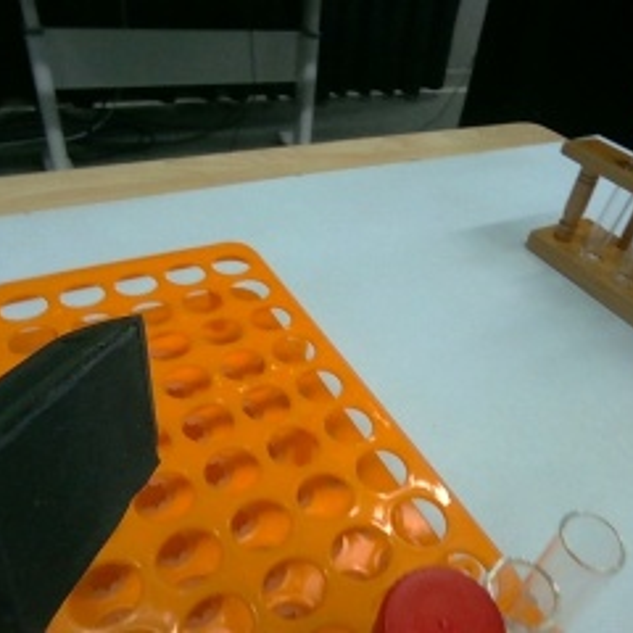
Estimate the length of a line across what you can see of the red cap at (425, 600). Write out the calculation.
True span ~ 1.7 cm
Opposite edges: (386, 600), (491, 600)
Span in pixels = 491 - 386 = 105 px
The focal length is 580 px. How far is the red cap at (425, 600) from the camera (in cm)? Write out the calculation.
Depth = focal length * true span / span in pixels = 580 * 1.7 / 105 = 9.4 cm
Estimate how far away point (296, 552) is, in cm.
17.0
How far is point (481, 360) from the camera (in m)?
0.33
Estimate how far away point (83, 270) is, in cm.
25.7
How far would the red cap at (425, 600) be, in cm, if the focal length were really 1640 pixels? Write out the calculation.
Depth = focal length * true span / span in pixels = 1640 * 1.7 / 105 = 26.6 cm
